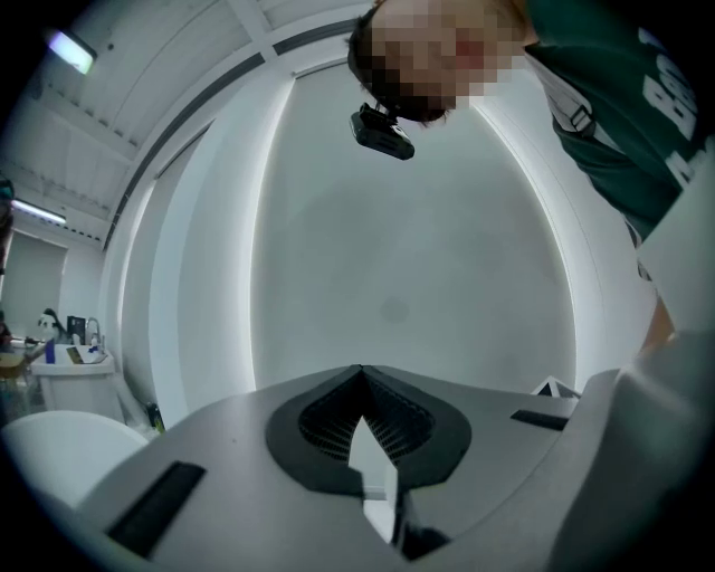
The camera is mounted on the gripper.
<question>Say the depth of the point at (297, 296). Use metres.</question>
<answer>The camera is 0.365 metres from the point at (297, 296).</answer>
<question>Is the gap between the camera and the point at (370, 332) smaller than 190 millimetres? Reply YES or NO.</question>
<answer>NO</answer>
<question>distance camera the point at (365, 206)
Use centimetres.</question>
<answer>Roughly 36.3 centimetres.</answer>
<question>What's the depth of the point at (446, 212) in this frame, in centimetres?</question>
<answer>Approximately 31.9 centimetres.</answer>
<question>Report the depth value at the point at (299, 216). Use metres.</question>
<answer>I'd say 0.398 metres.</answer>
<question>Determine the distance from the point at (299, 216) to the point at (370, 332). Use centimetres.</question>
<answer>My estimate is 32.9 centimetres.</answer>
